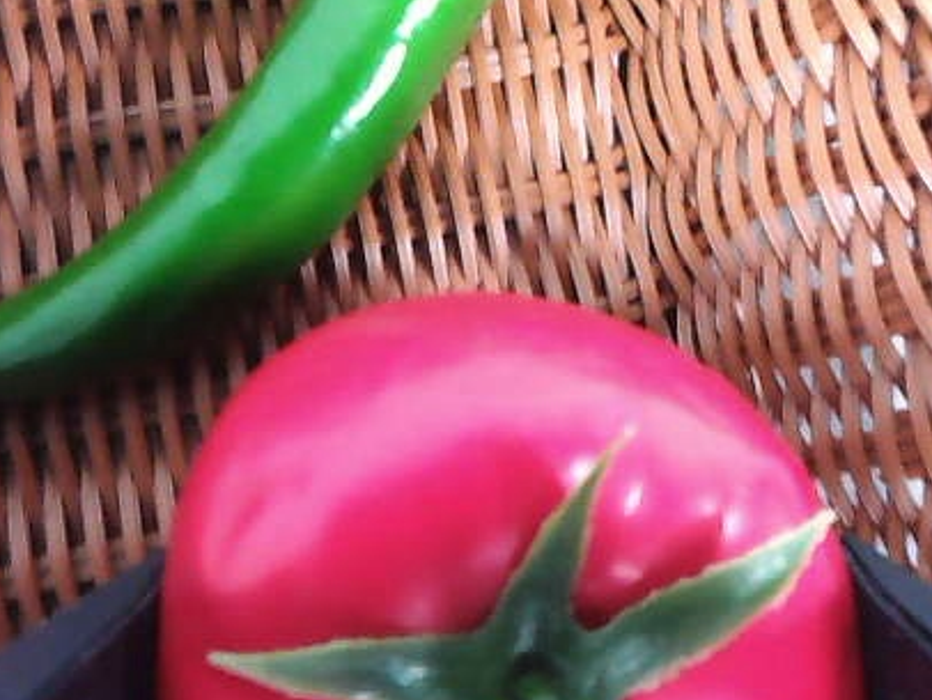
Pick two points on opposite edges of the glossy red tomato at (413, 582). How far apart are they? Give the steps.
Real size ≈ 7.0 cm
Opposite edges: (166, 582), (852, 582)
Apparent size = 852 - 166 = 686 px
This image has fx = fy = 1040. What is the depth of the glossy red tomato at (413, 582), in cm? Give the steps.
Distance from the camera = focal length * real size / apparent size = 1040 * 7.0 / 686 = 10.6 cm
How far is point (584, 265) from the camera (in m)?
0.178
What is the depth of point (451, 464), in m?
0.099
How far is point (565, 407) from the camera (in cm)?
10.2
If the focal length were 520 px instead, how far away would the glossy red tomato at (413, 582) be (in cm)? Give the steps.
Distance from the camera = focal length * real size / apparent size = 520 * 7.0 / 686 = 5.3 cm
